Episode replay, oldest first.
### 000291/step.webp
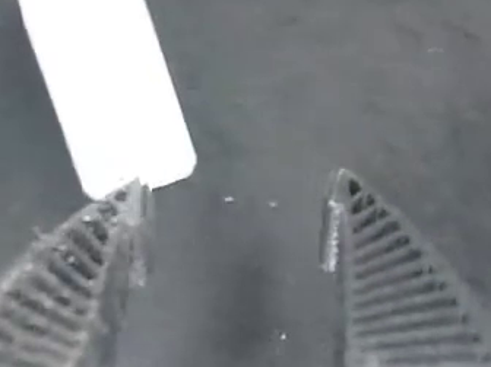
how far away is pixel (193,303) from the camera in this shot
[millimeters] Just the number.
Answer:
161
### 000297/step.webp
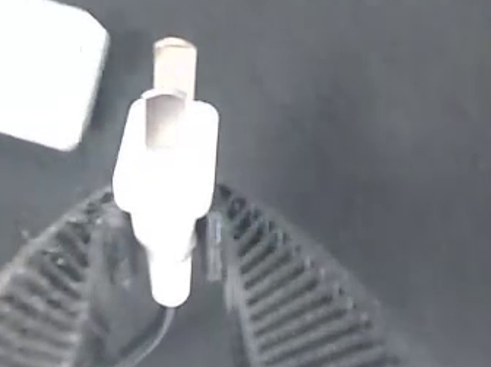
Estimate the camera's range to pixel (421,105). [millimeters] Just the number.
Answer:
186
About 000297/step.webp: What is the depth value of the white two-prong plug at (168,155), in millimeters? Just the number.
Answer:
115
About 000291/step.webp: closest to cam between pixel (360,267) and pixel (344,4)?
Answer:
pixel (360,267)
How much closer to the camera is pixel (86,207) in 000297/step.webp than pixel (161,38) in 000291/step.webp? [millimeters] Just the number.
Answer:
27
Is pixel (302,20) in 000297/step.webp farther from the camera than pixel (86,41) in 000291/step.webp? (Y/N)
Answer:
Y.
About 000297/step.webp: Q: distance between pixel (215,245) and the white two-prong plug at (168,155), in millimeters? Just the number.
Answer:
19
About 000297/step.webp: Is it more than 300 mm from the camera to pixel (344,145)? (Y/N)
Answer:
N.
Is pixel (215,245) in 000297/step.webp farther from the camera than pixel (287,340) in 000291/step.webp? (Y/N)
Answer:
N.
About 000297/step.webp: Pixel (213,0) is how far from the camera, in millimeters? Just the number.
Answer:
171
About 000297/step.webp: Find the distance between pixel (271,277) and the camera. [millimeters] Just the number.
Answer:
103
